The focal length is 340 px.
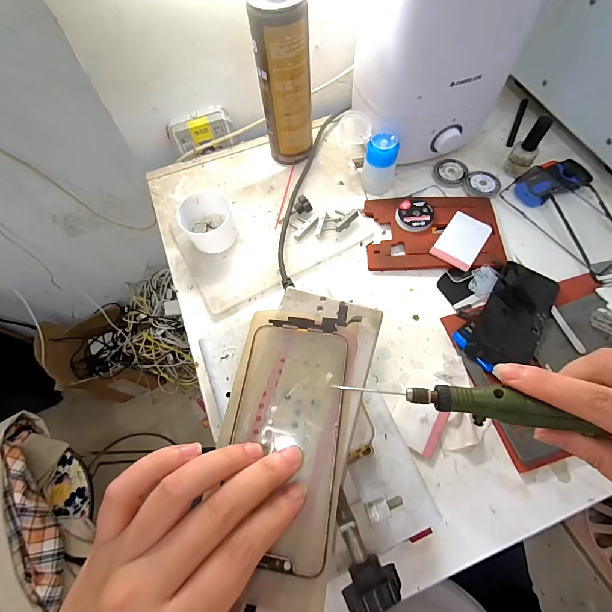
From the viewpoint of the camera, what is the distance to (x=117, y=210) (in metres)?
0.767

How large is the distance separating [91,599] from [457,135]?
0.544 meters

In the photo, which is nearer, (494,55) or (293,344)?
(293,344)

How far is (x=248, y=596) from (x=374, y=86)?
1.607ft

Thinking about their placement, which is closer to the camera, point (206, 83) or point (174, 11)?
point (174, 11)

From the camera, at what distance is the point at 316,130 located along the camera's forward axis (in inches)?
20.18

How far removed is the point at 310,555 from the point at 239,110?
21.87 inches

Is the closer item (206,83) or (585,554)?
(206,83)

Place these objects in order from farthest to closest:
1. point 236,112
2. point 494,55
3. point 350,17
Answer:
1. point 236,112
2. point 350,17
3. point 494,55

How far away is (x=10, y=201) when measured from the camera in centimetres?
67.0

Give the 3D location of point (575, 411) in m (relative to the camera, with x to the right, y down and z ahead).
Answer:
(0.137, 0.054, 0.172)

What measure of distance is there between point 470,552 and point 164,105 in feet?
2.110

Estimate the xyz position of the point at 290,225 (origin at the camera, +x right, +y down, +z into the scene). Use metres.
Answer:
(-0.021, -0.109, 0.453)

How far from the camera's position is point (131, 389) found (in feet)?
3.555

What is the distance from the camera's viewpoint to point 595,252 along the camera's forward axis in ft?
1.383

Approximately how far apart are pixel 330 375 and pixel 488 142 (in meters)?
0.489

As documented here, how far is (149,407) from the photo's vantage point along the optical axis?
1.112 metres

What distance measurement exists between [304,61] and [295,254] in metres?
0.222

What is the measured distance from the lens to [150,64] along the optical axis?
1.417ft

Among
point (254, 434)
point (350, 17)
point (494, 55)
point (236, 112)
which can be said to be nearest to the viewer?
point (254, 434)

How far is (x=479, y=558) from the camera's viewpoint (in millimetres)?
304

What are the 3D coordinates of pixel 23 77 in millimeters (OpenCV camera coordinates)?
(-450, -364, 529)

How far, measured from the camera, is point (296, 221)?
0.457 meters
